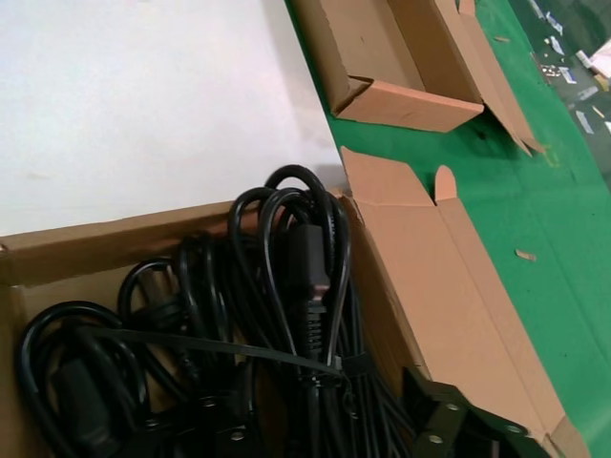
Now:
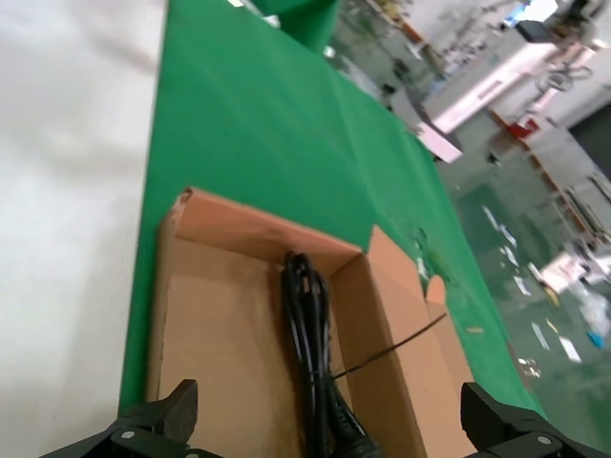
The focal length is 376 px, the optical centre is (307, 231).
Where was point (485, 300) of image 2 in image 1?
[512, 20]
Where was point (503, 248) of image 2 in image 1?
[548, 38]
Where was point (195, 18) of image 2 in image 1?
out of view
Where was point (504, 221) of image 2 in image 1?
[550, 7]
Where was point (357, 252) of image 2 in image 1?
out of view
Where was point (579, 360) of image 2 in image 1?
out of view
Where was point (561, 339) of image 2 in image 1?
[607, 123]
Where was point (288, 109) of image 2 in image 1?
out of view
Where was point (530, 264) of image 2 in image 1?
[578, 52]
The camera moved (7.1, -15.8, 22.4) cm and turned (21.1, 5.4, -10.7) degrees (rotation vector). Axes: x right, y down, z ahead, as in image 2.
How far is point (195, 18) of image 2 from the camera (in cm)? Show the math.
Same point in image 1: out of view, so can't triangulate
Estimated depth: about 48.0 cm
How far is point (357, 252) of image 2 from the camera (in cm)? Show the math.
Same point in image 1: out of view, so can't triangulate
Estimated depth: about 35.3 cm
